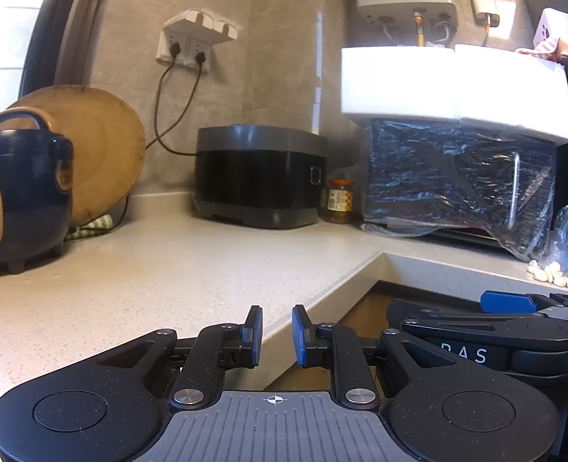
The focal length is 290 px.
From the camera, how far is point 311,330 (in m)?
0.112

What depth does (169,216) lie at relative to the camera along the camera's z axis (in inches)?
28.16

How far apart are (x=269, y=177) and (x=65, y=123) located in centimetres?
45.9

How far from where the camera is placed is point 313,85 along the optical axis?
2.689 ft

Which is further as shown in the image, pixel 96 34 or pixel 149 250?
pixel 96 34

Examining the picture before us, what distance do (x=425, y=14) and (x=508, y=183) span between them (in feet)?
2.170

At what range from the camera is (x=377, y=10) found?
2.463 feet

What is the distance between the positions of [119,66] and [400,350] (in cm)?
80.6

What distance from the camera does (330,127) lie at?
34.86 inches

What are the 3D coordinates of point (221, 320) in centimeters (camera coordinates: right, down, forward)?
(-5.3, 7.6, 23.5)

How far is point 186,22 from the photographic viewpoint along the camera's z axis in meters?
0.596

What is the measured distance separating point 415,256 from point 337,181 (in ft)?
1.128

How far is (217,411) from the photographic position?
0.178ft

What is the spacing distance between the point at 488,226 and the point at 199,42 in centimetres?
91.5

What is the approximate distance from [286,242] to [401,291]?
0.752 feet

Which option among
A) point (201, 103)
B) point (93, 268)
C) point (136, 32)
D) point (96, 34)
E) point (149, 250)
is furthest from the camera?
point (201, 103)

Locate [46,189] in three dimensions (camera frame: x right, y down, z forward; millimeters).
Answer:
(-299, -56, 276)

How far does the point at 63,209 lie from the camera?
0.315 meters

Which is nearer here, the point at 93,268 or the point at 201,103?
the point at 93,268

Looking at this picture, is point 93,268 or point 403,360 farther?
point 93,268

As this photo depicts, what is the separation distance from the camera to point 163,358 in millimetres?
79

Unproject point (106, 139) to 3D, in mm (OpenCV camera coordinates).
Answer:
(-369, -196, 505)

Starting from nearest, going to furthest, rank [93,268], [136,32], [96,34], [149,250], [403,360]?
[403,360]
[93,268]
[149,250]
[96,34]
[136,32]
